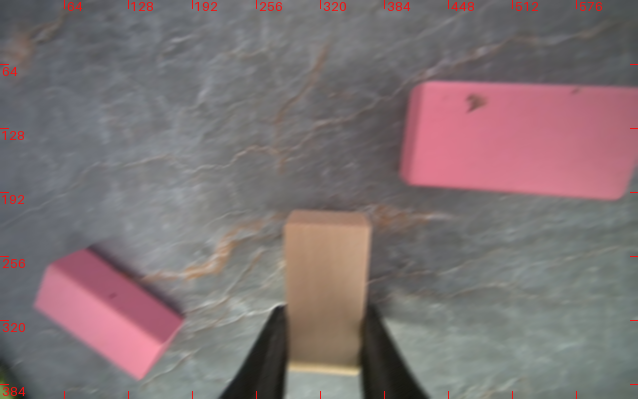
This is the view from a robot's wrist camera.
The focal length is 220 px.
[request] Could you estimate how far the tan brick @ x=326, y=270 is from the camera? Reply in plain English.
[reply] The depth of the tan brick @ x=326, y=270 is 0.078 m.
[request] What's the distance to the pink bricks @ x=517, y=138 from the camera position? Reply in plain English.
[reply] The pink bricks @ x=517, y=138 sit 0.065 m from the camera.
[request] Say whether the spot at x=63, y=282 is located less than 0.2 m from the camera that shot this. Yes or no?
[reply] yes
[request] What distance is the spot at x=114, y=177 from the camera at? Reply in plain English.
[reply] Along the camera's viewing axis, the spot at x=114, y=177 is 0.100 m out.
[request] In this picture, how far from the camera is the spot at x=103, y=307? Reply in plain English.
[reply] The spot at x=103, y=307 lies at roughly 0.099 m from the camera.
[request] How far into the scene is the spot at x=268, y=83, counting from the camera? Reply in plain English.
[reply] The depth of the spot at x=268, y=83 is 0.083 m.
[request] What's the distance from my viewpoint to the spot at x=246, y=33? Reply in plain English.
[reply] From the look of it, the spot at x=246, y=33 is 0.080 m from the camera.
